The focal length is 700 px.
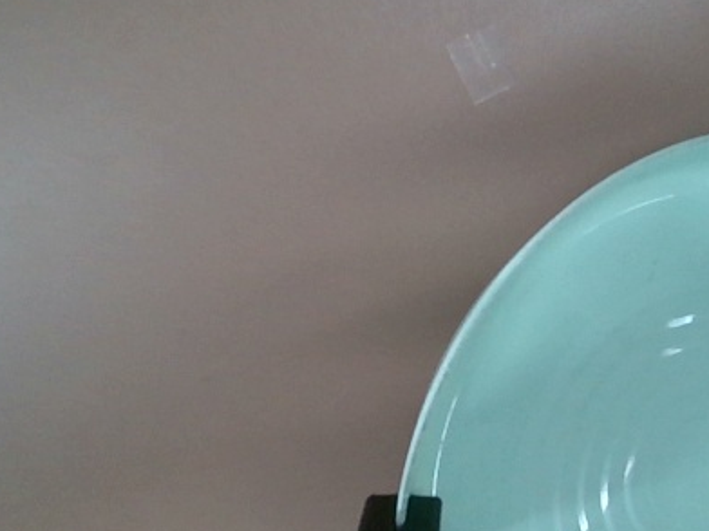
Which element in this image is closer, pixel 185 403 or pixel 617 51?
pixel 617 51

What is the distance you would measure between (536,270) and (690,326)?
0.164 ft

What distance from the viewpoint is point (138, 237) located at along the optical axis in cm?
41.8

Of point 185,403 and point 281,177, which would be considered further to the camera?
point 185,403

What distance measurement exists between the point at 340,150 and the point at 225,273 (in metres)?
0.10

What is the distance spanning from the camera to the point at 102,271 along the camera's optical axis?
43.6 centimetres

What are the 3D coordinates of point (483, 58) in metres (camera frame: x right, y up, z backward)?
(0.059, 0.094, -0.314)

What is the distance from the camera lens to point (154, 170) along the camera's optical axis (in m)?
0.40

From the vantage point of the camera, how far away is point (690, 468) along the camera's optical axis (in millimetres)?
184

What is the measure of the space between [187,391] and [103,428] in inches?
3.07

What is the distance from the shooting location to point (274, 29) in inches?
13.57

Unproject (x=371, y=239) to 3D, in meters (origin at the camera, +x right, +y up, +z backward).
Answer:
(0.010, 0.013, -0.366)

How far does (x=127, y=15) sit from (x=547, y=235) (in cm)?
29.0

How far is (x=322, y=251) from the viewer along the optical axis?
37.9 cm

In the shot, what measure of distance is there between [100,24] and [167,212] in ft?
0.33

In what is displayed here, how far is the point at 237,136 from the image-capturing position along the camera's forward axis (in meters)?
0.37

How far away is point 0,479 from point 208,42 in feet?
1.22

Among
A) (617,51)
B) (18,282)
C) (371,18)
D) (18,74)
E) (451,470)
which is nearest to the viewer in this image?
(451,470)

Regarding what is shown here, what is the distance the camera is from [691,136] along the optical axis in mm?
293

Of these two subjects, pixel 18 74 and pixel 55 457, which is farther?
pixel 55 457

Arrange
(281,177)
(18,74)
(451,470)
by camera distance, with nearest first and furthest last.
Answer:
(451,470)
(281,177)
(18,74)

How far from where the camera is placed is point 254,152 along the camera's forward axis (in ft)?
1.22

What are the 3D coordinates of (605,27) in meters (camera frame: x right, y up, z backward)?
(0.108, 0.103, -0.291)
